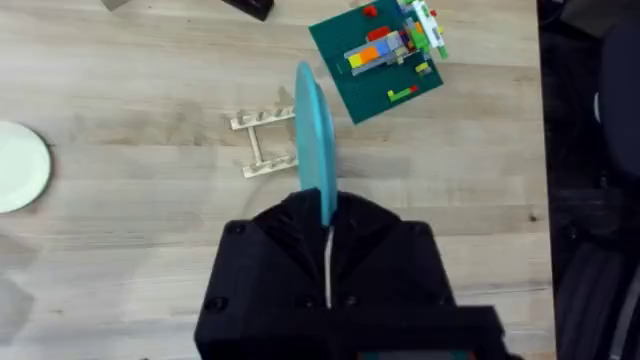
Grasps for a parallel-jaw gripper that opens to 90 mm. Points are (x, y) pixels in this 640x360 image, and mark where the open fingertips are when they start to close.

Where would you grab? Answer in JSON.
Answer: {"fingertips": [[399, 83], [405, 104]]}

